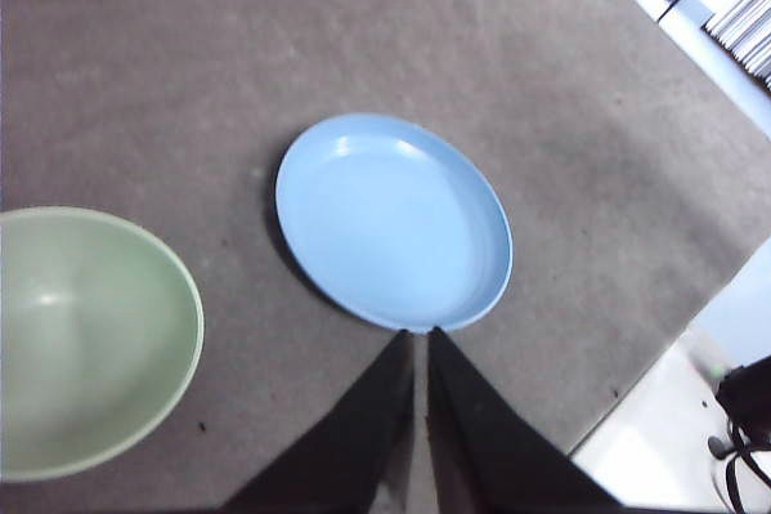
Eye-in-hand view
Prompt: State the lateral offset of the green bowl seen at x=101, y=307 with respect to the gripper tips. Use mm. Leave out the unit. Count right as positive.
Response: -191

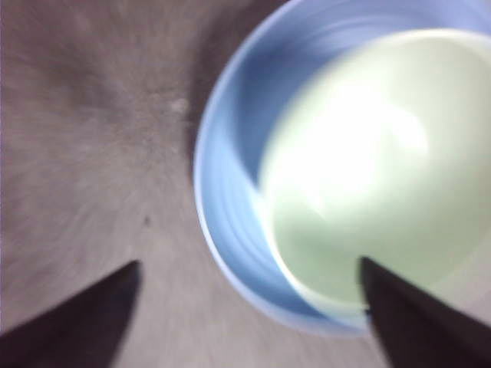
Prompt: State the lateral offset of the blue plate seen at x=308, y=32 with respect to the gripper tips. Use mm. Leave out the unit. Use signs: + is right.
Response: +30

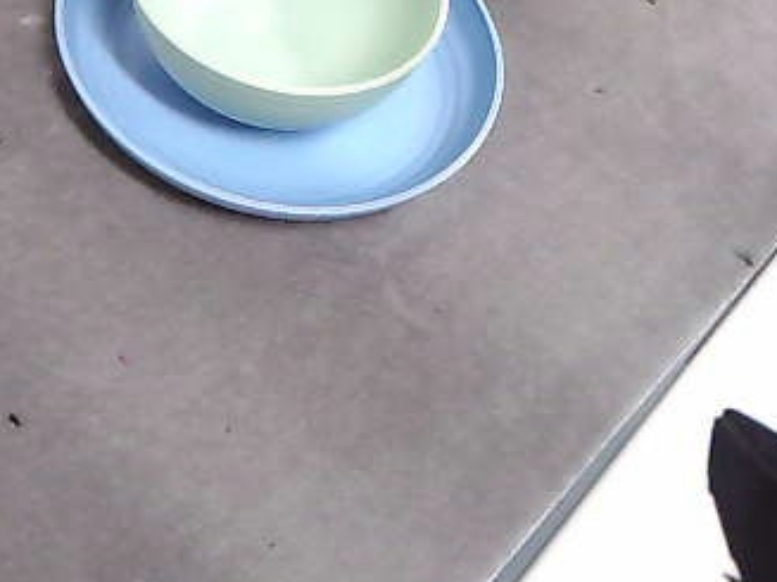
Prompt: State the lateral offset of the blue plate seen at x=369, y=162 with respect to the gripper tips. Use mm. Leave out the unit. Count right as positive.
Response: +23

